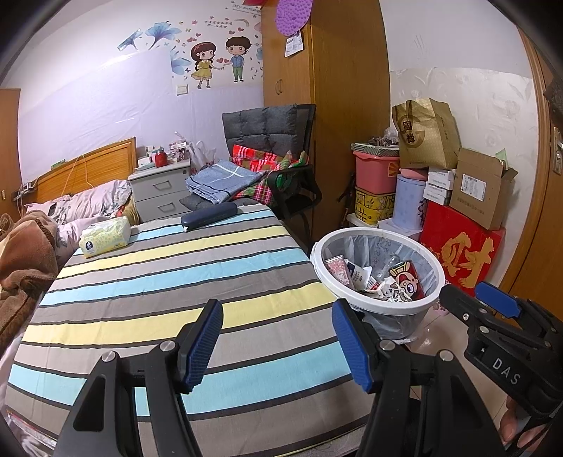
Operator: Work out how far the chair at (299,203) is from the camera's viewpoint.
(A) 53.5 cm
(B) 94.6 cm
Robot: (B)
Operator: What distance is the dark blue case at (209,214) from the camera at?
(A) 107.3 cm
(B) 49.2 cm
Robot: (B)
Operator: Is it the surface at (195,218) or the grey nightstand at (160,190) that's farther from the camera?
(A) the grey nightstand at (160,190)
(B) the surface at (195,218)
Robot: (A)
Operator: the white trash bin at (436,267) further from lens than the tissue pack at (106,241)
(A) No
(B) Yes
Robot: (A)
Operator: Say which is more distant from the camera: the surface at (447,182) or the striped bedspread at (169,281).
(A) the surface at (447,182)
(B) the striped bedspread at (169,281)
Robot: (A)
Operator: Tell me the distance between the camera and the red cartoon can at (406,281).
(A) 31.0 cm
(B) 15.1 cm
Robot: (A)
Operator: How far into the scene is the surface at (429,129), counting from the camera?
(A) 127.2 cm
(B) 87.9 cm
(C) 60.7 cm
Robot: (C)
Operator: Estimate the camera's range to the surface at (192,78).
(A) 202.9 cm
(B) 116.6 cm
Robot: (B)
